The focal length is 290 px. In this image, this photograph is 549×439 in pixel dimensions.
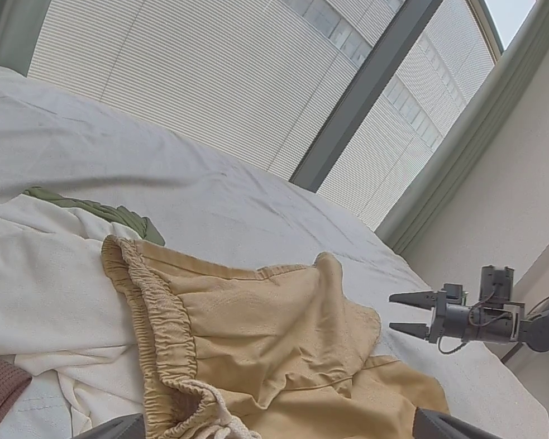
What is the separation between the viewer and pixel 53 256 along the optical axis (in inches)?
7.54

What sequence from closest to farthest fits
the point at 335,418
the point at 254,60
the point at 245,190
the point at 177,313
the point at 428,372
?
the point at 177,313
the point at 335,418
the point at 428,372
the point at 245,190
the point at 254,60

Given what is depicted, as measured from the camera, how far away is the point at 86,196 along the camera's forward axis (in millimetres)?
364

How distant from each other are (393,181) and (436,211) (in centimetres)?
44.9

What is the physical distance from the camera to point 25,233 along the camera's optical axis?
197 mm

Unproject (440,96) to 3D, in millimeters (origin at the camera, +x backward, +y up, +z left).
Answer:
(-1665, 818, -1042)

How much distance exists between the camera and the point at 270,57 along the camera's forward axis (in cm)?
123.6

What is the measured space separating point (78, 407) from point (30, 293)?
3.47 inches

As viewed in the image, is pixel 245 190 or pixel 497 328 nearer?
pixel 497 328

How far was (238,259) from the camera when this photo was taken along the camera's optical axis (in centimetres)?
44.7

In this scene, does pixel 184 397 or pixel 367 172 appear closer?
pixel 184 397

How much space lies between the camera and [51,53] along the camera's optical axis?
31.69 inches

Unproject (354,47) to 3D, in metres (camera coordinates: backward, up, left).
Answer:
(-1.384, 0.894, -0.405)

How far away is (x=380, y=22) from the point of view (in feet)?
4.462

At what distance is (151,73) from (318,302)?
1.076 m

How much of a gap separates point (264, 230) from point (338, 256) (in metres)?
0.265

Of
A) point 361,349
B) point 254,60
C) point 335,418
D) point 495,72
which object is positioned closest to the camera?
point 335,418

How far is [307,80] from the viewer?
1.374m

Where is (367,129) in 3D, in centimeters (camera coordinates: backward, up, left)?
(-156.3, 50.6, -50.8)

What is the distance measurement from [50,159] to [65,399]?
15.95 inches

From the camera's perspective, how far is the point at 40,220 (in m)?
0.238

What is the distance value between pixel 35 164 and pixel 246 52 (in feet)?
3.475

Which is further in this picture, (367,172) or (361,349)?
(367,172)
